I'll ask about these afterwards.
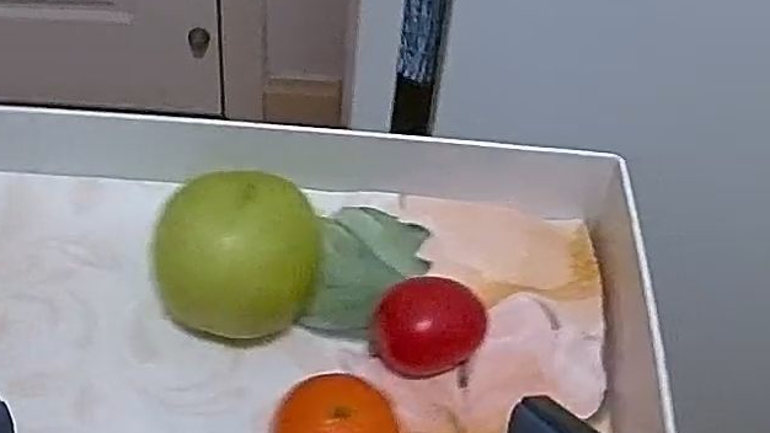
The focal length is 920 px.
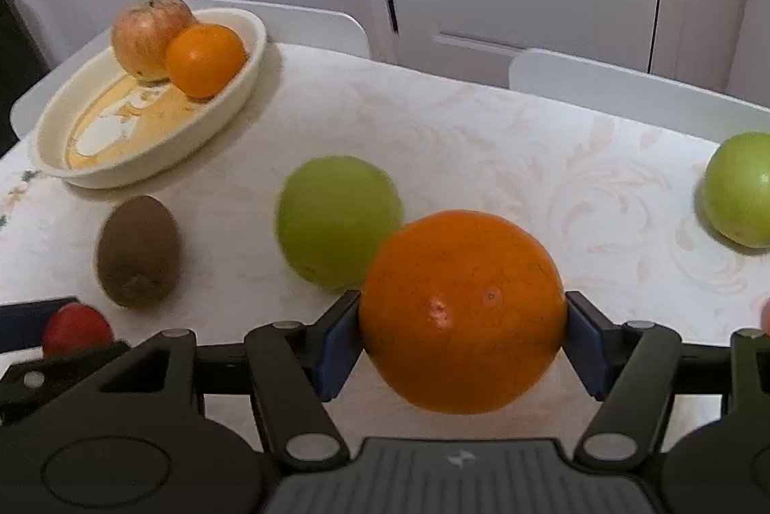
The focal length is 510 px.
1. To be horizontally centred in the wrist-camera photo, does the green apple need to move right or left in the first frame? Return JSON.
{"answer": "right"}
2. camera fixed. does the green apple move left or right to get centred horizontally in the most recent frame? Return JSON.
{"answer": "left"}
